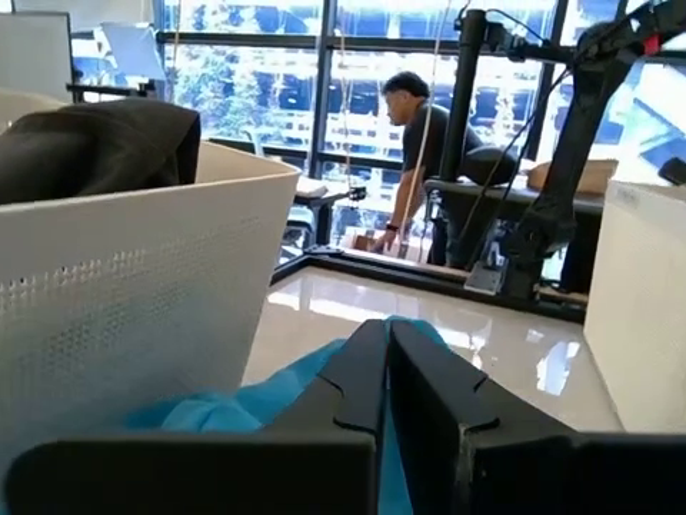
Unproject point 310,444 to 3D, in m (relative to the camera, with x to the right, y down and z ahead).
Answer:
(-0.003, 0.014, 0.035)

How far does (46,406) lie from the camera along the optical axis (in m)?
0.189

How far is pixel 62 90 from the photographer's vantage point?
3173 millimetres

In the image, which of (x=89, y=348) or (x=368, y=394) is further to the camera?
(x=89, y=348)

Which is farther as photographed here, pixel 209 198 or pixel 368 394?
pixel 209 198

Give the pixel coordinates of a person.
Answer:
[425, 136]

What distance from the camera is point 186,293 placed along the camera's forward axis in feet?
0.836

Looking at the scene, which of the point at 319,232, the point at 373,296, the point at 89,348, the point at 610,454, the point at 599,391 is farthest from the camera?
the point at 319,232

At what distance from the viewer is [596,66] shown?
62.2cm

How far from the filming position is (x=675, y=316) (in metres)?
0.365

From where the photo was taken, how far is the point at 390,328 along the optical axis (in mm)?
99

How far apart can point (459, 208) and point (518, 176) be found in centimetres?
17.8

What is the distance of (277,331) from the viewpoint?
0.581m

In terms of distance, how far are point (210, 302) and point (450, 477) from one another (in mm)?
237

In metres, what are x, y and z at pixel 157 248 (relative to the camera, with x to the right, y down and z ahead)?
(-0.089, -0.004, 0.220)

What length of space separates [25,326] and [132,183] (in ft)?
0.320

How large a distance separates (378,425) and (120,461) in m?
0.037

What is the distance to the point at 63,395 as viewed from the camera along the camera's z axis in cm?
19.6
